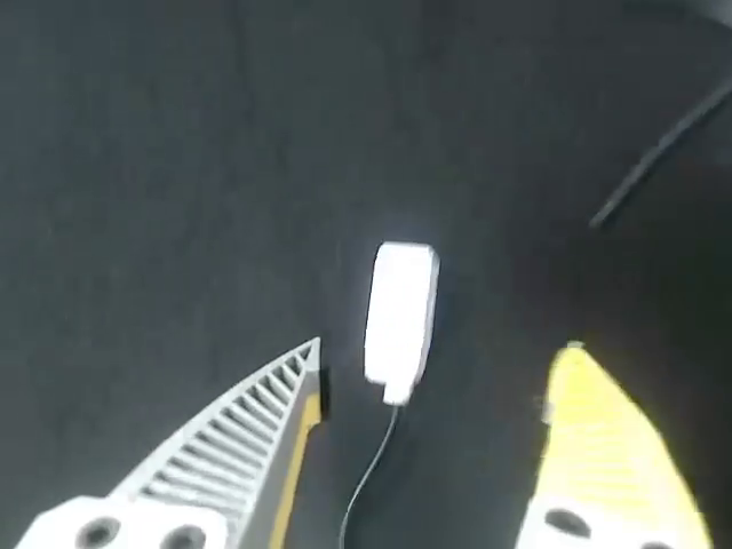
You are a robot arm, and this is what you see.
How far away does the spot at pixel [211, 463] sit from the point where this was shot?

0.086 m.

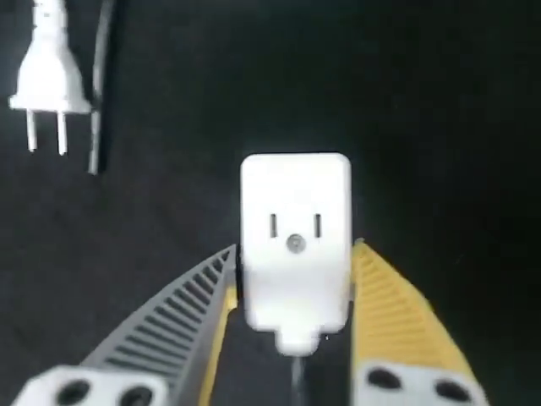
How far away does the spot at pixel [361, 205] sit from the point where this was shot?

0.145 m.

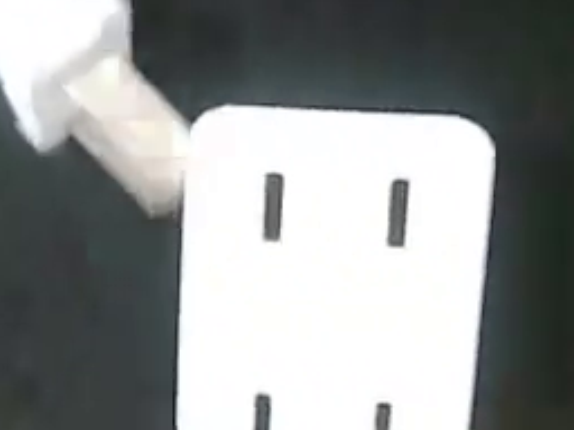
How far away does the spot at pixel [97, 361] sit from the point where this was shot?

0.119 m.

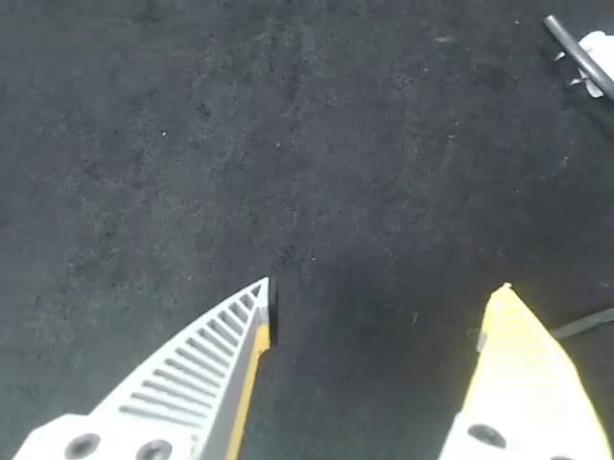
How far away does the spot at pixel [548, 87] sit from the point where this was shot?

0.180 m.

